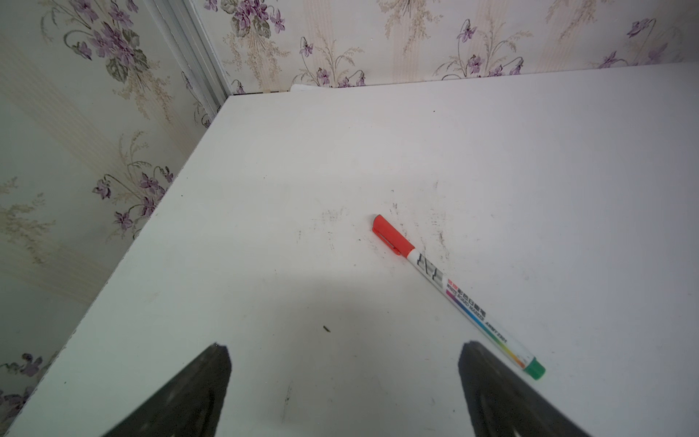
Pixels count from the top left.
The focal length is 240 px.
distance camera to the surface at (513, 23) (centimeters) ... 34
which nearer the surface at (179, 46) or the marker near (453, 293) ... marker near (453, 293)
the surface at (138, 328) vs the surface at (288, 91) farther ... surface at (288, 91)
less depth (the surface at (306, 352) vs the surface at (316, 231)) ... surface at (306, 352)
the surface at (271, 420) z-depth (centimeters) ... 15
